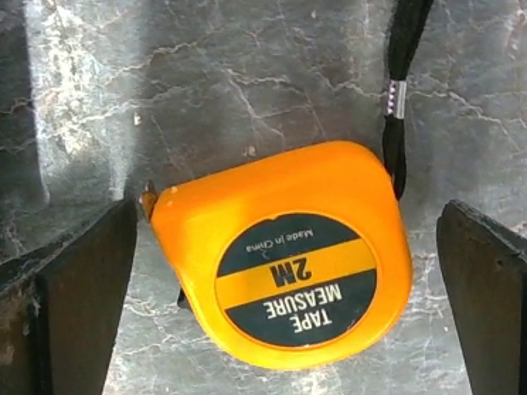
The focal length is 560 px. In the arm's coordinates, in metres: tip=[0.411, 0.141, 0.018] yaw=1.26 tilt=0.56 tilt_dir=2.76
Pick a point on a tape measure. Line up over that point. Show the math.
Tape measure: pixel (286, 251)
Where the gripper would land: (284, 213)
Error right in the image: about 0.000 m
Error up in the image: about -0.003 m
Image right, in the arm's axes = (cos(yaw), sin(yaw)) = (cos(1.26), sin(1.26)) = (0.306, 0.952)
Image up, in the arm's axes = (-sin(yaw), cos(yaw)) = (-0.952, 0.306)
Move = error right * image right + error up * image up = 0.000 * (0.306, 0.952) + (-0.003) * (-0.952, 0.306) = (0.003, -0.001) m
New position = tip + move = (0.411, 0.141) + (0.003, -0.001) = (0.414, 0.140) m
Distance to move = sqrt(0.003^2 + (-0.001)^2) = 0.003 m
Lined up to begin with (within 0.02 m)? 0.003 < 0.02, so yes
